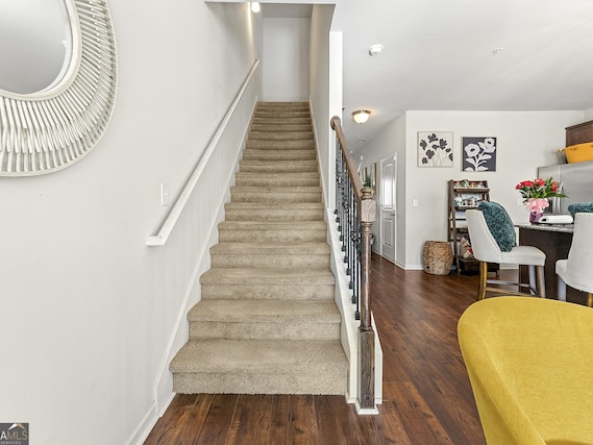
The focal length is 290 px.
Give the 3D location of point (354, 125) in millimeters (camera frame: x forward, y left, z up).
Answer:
(5959, -1192, 1985)

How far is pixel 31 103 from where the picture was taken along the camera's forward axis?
0.77 metres

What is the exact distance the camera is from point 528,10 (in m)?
2.51

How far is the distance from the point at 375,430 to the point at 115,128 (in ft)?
5.90

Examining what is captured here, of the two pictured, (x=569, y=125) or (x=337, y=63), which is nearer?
(x=337, y=63)

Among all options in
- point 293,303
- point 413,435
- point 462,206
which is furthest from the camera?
point 462,206

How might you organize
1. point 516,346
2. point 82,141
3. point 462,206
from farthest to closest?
1. point 462,206
2. point 82,141
3. point 516,346

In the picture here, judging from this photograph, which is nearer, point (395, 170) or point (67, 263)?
point (67, 263)

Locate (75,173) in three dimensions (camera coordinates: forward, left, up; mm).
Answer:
(985, 750, 166)

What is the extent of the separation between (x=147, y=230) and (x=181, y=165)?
22.1 inches

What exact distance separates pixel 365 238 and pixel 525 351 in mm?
873

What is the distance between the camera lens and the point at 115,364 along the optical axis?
1.19 meters

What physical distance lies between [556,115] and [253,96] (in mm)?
5239

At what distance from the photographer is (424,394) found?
167 centimetres

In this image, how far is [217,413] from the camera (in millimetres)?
1529

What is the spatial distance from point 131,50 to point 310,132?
10.5 feet

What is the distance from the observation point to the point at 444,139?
5119 millimetres

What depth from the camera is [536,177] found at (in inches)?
199

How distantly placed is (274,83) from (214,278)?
5457 millimetres

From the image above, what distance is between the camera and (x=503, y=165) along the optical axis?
5.12m

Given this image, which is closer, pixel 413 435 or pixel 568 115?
pixel 413 435

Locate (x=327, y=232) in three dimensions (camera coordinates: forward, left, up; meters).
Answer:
(2.59, -0.28, -0.09)

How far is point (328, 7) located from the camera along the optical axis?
9.15ft
